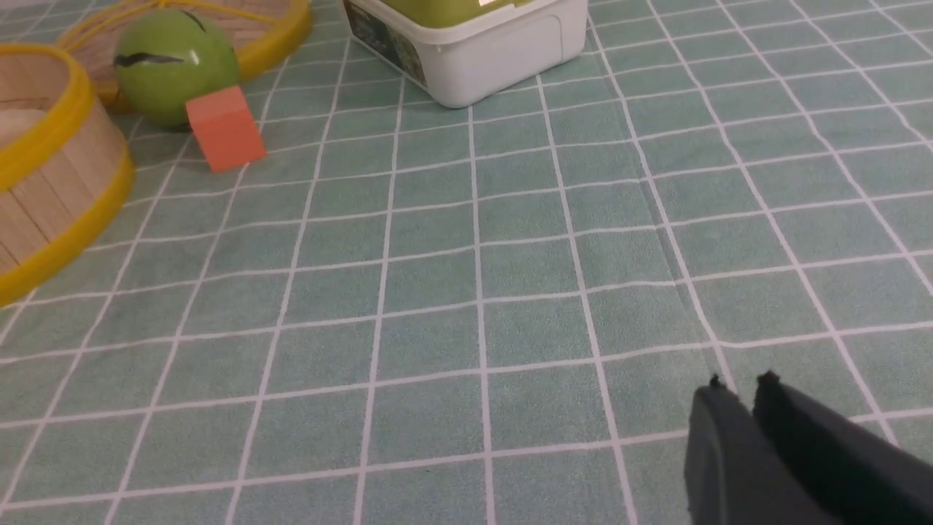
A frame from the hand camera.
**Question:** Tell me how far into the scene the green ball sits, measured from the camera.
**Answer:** 42.6 cm

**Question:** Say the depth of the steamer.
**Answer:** 36.3 cm

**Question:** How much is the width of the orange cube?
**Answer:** 3.7 cm

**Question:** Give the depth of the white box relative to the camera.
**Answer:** 41.6 cm

